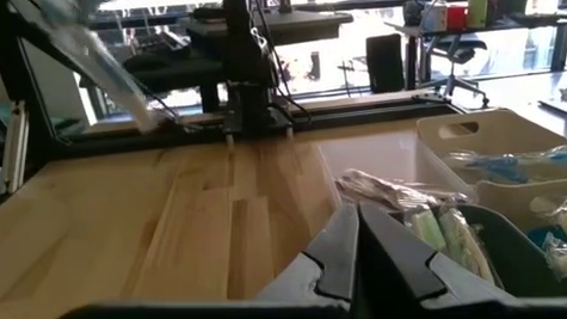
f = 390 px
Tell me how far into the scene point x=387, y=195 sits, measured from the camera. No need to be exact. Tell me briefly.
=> The depth of point x=387, y=195 is 15 in.
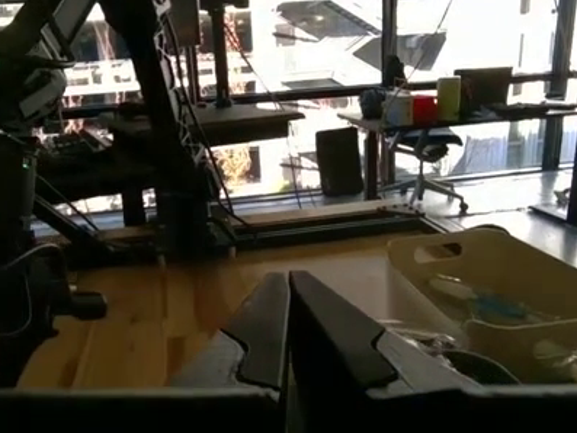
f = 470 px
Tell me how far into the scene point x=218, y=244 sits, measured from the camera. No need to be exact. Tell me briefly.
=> The depth of point x=218, y=244 is 28 in.
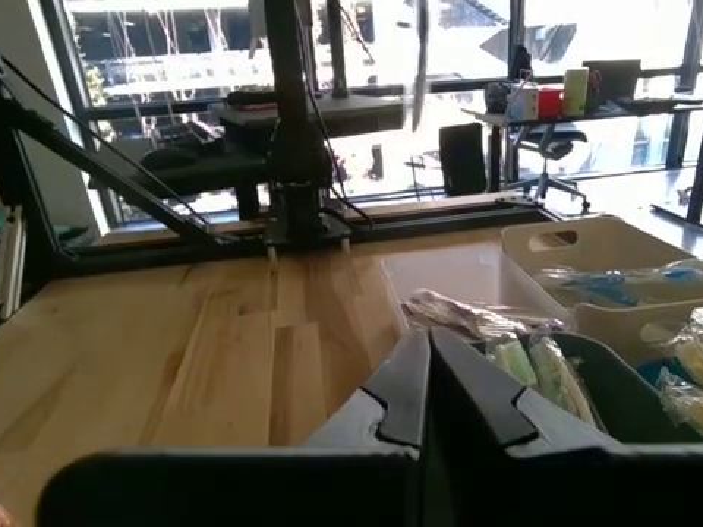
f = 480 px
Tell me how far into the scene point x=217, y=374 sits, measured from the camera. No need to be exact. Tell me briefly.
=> The depth of point x=217, y=374 is 17 in.
